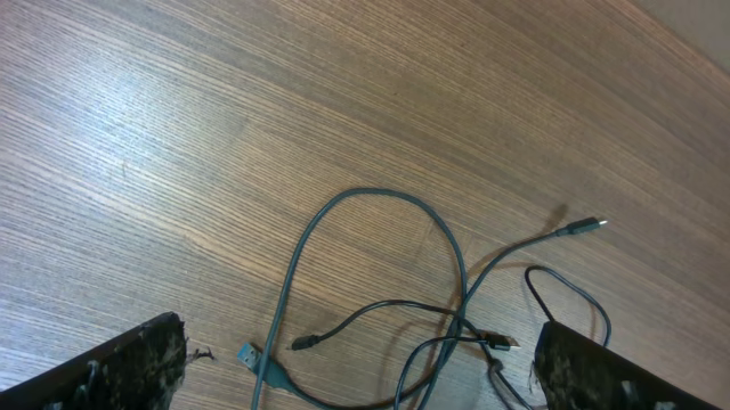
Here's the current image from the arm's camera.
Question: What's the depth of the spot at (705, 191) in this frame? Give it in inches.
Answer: Somewhere near 15.1 in.

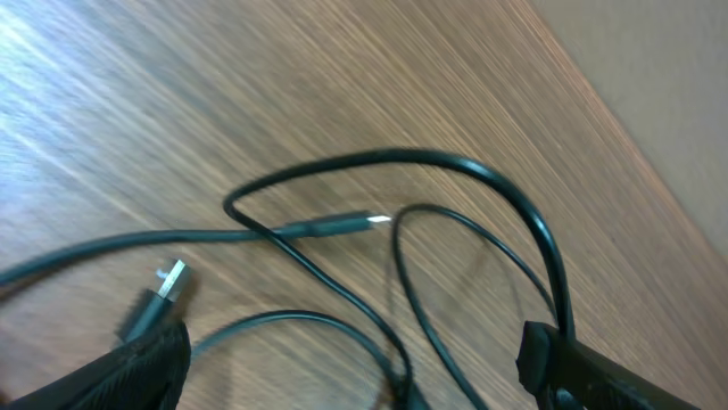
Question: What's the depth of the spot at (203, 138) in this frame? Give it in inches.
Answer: Somewhere near 5.7 in.

